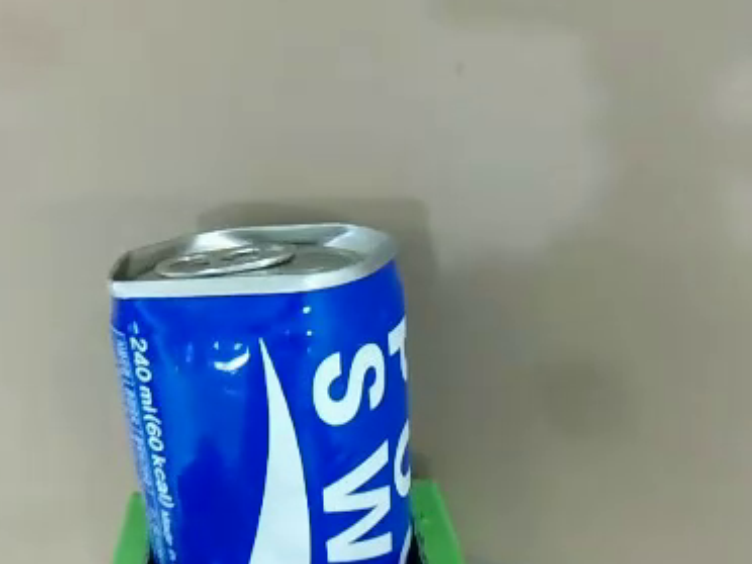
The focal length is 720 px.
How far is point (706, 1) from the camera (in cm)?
11.0
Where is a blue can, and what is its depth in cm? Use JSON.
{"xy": [259, 338], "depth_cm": 10.6}
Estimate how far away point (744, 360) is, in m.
0.127
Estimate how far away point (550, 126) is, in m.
0.127
